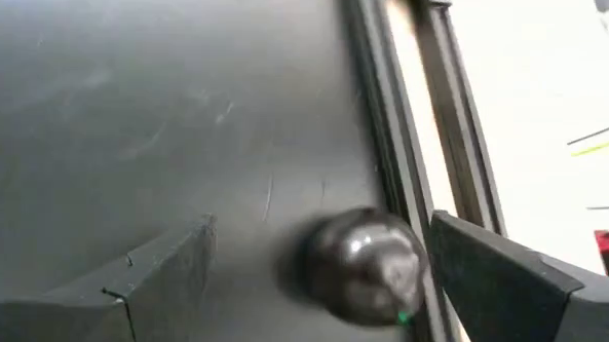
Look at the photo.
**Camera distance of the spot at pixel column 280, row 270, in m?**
0.180 metres.

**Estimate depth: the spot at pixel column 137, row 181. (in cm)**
16.9 centimetres.

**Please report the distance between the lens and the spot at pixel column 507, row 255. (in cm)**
7.5 centimetres.

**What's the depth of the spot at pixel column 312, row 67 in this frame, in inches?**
8.3 inches.

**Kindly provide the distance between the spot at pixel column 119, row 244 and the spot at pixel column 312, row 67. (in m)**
0.149 metres.

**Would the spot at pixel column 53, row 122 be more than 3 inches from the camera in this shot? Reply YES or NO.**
YES.

